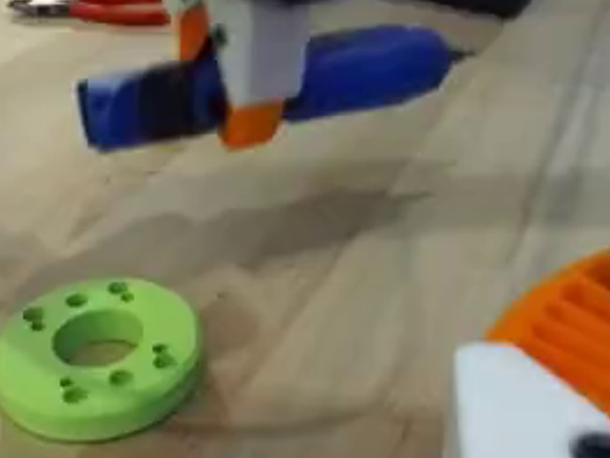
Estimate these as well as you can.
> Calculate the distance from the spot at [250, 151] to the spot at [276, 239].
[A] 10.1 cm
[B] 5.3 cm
[A]
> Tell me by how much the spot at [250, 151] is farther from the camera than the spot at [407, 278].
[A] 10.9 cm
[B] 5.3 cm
[A]
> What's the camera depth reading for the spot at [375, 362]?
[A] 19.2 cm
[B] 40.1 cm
[B]
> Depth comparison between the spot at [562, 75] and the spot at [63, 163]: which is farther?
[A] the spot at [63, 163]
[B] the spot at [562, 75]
[B]
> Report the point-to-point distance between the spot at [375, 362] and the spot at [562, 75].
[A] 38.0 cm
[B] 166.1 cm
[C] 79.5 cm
[A]
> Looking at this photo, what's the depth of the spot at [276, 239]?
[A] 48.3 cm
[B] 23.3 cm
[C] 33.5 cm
[A]
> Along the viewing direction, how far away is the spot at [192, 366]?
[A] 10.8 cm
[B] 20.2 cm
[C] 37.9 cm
[C]
